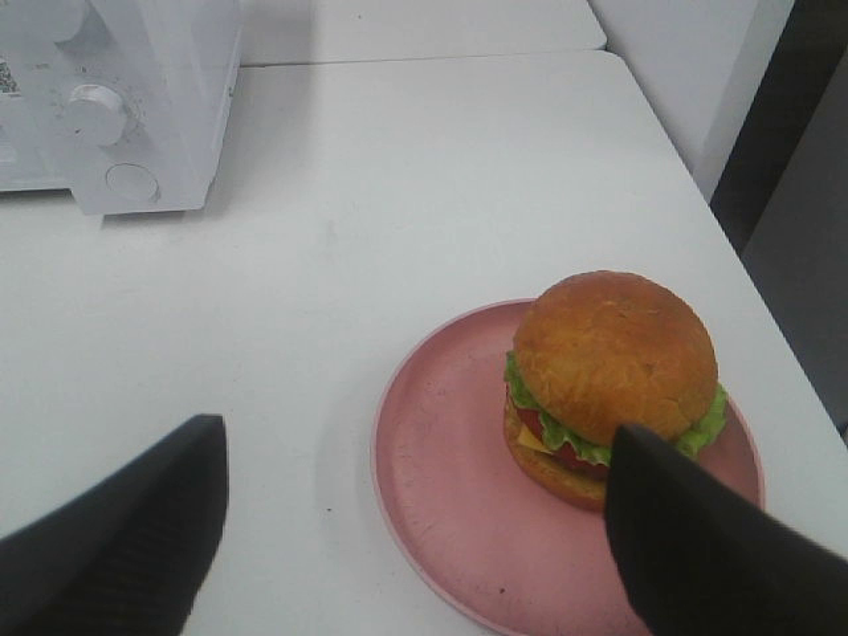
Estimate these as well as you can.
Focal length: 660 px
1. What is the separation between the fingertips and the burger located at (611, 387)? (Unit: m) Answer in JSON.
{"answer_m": 0.207}
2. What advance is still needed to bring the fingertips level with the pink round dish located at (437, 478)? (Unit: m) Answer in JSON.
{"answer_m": 0.203}
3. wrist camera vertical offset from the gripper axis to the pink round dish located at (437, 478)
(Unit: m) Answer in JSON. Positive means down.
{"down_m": 0.153}
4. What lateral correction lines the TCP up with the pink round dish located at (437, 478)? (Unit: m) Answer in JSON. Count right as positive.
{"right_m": 0.012}
